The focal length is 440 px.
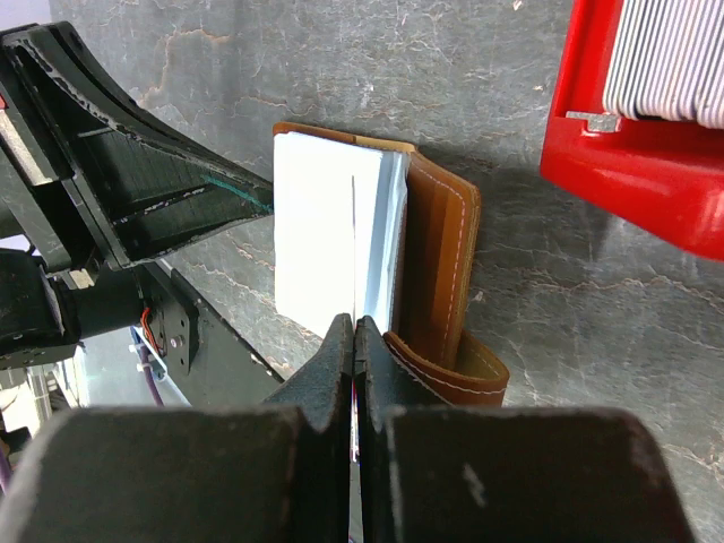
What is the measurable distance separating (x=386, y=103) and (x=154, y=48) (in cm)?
22.1

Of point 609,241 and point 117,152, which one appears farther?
point 117,152

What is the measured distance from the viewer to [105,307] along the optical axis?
0.366 metres

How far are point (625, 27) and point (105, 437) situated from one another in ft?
0.300

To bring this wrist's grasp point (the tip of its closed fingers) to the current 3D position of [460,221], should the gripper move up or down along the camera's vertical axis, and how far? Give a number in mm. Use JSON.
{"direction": "up", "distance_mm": 35}

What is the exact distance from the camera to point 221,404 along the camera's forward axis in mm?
347

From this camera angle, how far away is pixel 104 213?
19.2cm

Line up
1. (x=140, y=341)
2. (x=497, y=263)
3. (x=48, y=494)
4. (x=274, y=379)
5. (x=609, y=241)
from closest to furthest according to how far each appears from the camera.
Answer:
(x=48, y=494) → (x=609, y=241) → (x=497, y=263) → (x=274, y=379) → (x=140, y=341)

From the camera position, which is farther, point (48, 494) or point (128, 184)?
point (128, 184)

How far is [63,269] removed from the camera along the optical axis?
18.6 cm

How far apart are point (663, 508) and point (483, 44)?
0.148 metres

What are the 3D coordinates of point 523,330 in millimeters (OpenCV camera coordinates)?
(58, 21, 158)

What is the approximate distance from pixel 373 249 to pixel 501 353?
0.208 feet

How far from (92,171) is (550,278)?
0.619 feet

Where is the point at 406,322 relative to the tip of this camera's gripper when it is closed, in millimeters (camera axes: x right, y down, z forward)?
(21, 3, 33)

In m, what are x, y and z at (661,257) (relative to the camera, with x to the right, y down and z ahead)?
(0.084, -0.004, 0.123)

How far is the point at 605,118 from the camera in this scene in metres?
0.085

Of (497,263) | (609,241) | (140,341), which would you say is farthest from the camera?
(140,341)

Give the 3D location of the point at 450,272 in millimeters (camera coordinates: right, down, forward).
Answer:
(32, 0, 156)

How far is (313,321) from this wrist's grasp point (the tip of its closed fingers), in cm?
7.8

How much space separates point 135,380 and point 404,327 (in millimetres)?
449

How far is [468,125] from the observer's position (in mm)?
155

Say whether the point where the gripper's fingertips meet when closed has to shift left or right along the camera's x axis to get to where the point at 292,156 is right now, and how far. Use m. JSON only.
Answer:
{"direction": "left", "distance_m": 0.029}

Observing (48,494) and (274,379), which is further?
(274,379)

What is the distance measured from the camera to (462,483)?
0.031m

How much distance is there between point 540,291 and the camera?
0.492ft

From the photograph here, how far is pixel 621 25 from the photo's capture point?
73mm
